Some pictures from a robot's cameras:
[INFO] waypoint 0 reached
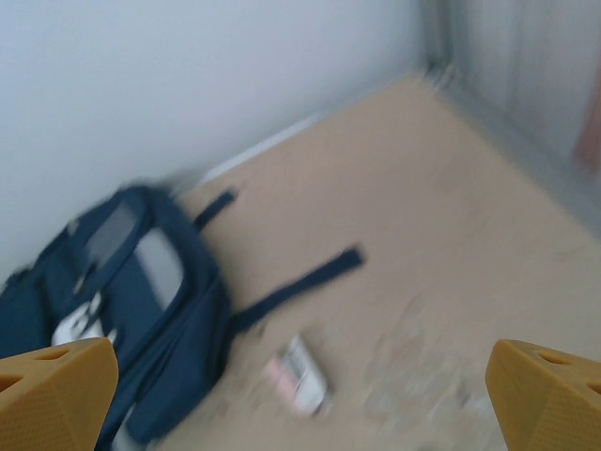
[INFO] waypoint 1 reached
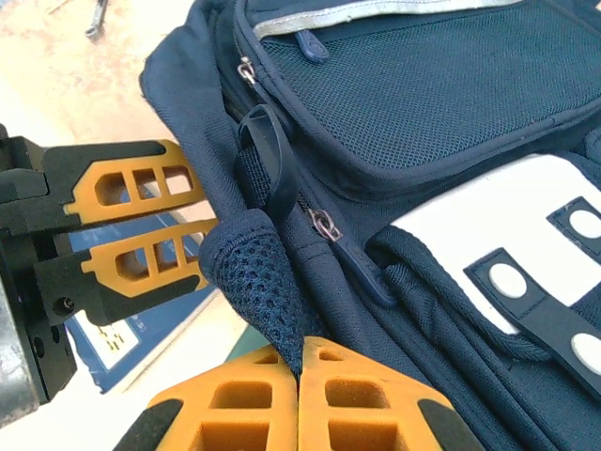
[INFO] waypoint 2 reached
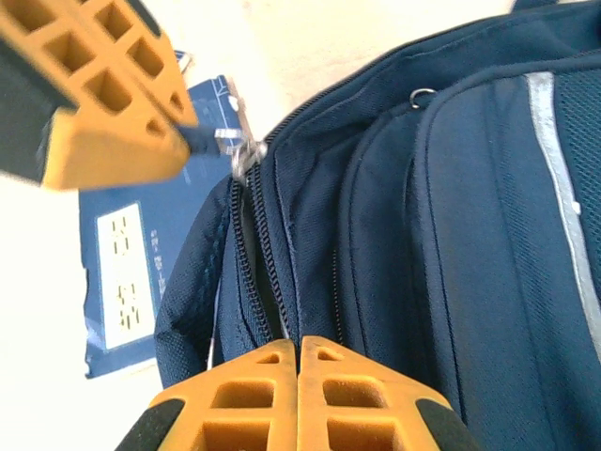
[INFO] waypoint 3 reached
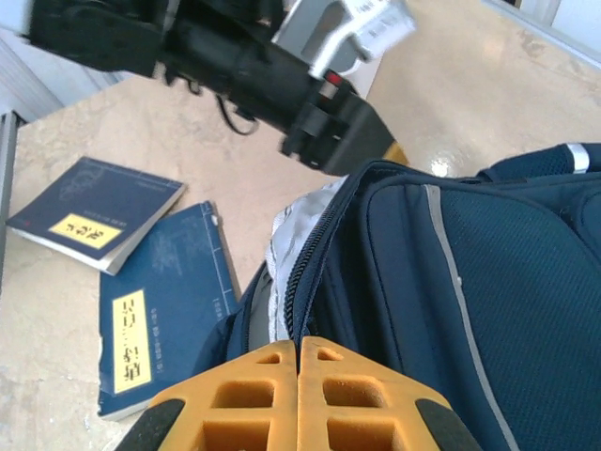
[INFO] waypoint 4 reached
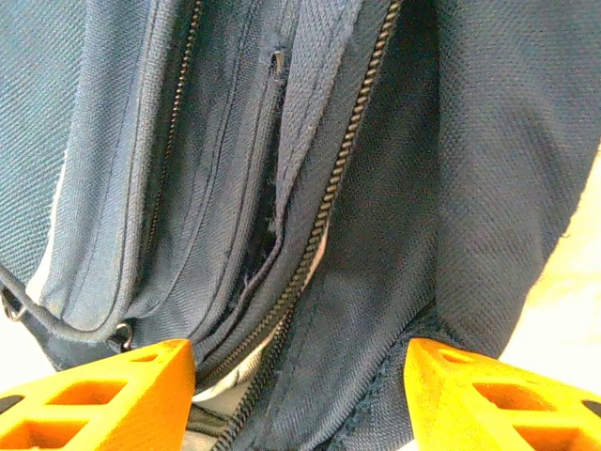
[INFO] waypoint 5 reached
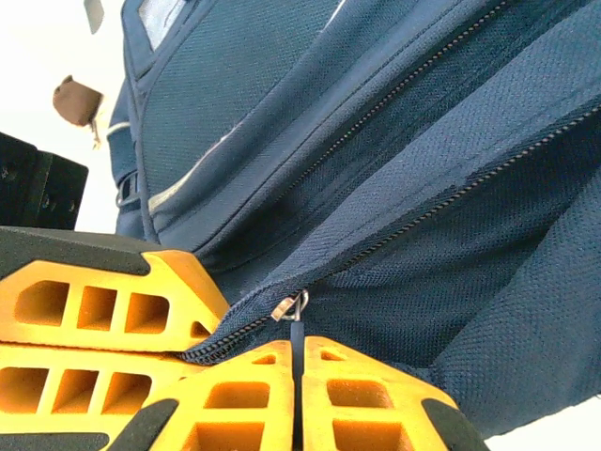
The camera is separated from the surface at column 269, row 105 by 5.7 in.
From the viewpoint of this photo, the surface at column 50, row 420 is 3.1 in away.
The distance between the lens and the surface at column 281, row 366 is 3.0 in.
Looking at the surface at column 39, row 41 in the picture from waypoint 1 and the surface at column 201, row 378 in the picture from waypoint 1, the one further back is the surface at column 39, row 41 in the picture from waypoint 1.
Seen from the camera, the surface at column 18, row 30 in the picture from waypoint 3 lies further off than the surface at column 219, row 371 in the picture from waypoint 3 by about 4.7 in.
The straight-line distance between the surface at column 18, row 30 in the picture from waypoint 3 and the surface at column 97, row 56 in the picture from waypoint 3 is 1.4 in.
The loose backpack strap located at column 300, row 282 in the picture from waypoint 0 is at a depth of 15.6 in.
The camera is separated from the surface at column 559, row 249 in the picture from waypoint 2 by 5.0 in.
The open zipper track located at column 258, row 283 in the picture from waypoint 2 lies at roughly 4.5 in from the camera.
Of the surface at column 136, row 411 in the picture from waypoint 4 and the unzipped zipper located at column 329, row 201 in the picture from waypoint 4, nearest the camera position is the surface at column 136, row 411 in the picture from waypoint 4.
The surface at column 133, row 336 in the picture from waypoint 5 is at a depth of 3.4 in.
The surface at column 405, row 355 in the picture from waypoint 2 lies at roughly 5.6 in from the camera.
